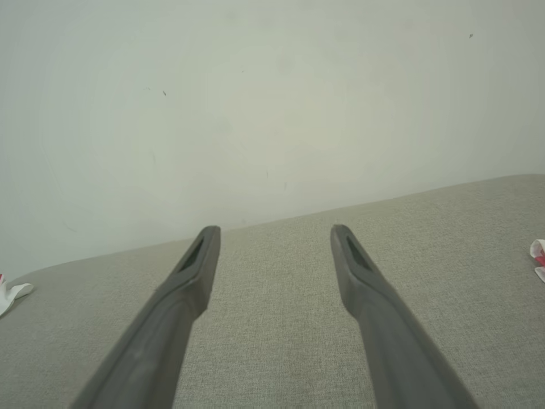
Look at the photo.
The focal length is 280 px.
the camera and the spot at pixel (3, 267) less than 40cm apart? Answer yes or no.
No
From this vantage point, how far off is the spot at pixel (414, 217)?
34.0cm
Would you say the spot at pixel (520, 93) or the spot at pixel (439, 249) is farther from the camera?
The spot at pixel (520, 93)
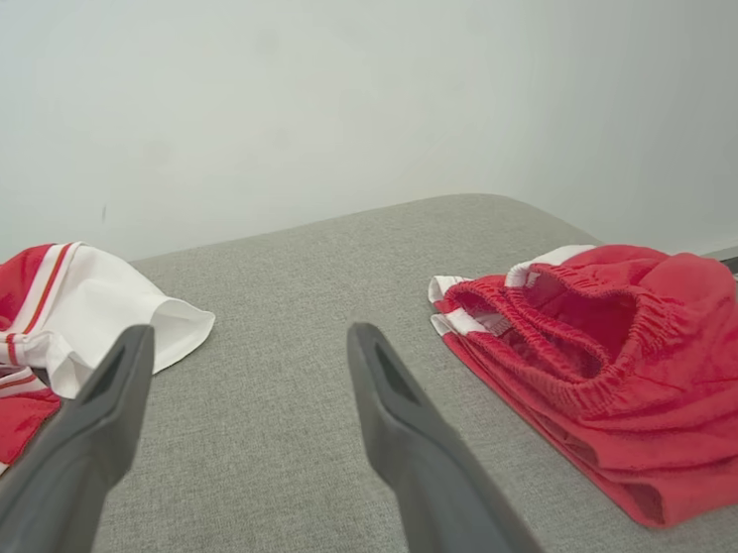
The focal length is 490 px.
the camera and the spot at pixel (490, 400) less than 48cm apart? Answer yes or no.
Yes
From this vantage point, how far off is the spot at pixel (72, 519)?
5.9cm
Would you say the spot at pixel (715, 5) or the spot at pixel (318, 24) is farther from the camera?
The spot at pixel (715, 5)
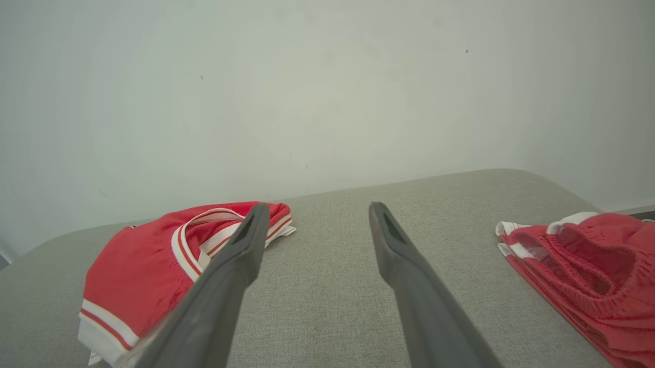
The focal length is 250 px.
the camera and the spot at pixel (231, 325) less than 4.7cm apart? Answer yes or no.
No
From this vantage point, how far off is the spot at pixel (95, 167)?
61.6cm
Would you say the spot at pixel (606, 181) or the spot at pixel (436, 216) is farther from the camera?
The spot at pixel (606, 181)
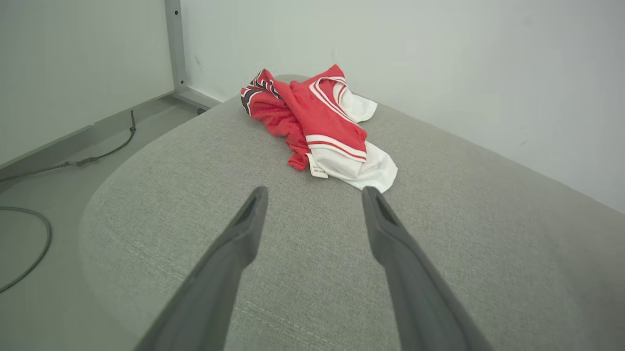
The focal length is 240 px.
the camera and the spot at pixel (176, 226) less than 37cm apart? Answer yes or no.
Yes
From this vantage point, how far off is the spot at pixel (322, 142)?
25.7cm
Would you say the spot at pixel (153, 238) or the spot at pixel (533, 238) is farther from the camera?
The spot at pixel (533, 238)
